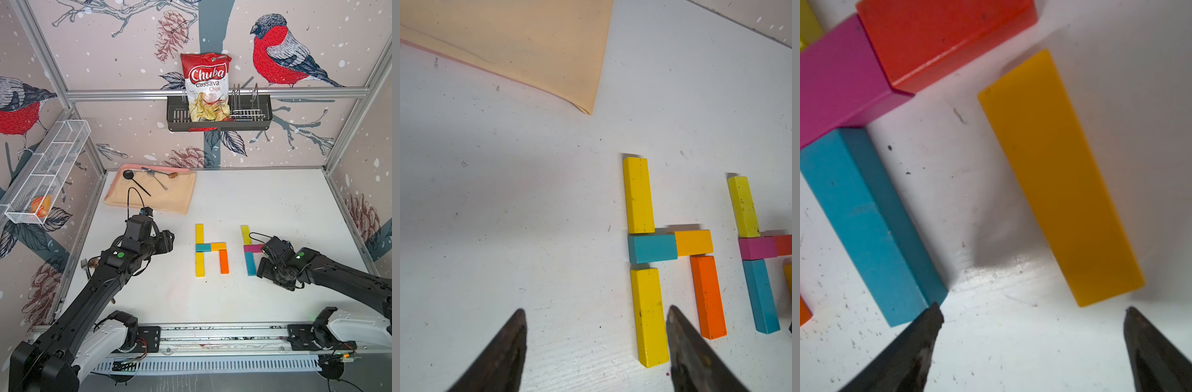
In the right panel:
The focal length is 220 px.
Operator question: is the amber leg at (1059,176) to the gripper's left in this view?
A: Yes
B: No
B
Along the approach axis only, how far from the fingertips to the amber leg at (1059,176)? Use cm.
1.3 cm
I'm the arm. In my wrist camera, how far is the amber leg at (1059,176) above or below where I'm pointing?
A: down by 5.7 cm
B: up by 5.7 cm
B
